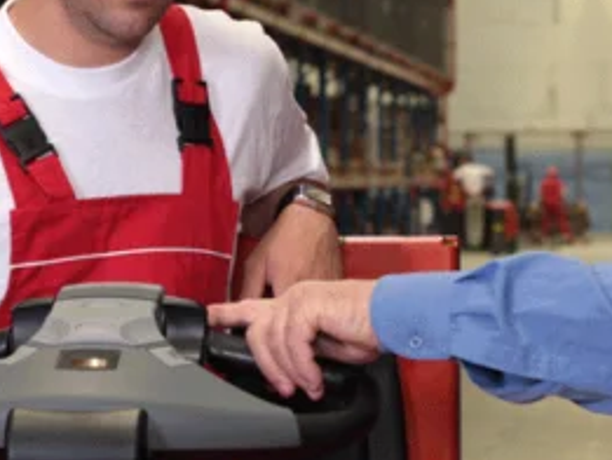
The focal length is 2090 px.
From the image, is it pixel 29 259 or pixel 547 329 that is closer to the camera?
pixel 547 329

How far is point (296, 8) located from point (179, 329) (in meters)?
15.3

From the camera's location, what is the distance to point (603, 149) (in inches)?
1391

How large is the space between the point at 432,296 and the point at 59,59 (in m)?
0.79

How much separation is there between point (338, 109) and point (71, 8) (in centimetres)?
1972

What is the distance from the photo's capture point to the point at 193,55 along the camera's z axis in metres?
2.86

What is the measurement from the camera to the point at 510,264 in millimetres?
2187

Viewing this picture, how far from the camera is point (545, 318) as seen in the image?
7.07ft

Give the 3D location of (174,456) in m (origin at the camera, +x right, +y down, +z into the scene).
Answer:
(-0.12, 0.21, 1.91)

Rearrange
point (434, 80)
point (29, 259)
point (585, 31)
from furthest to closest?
point (585, 31)
point (434, 80)
point (29, 259)

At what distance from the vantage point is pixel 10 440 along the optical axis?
1.85 m

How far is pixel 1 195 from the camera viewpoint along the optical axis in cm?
265

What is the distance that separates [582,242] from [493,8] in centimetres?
419

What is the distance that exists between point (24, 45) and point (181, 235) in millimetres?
327

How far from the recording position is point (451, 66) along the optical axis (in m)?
29.3

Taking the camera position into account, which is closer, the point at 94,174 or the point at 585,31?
the point at 94,174

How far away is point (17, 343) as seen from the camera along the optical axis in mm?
2018

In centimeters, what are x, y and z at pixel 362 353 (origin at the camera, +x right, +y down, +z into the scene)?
(6, 13, 222)

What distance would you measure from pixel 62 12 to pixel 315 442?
937mm

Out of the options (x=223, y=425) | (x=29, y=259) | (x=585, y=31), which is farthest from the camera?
(x=585, y=31)

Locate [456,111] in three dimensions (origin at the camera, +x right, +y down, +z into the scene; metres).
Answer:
(2.54, -2.01, 35.35)

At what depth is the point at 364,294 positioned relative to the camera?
7.27 feet

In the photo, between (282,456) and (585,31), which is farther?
(585,31)
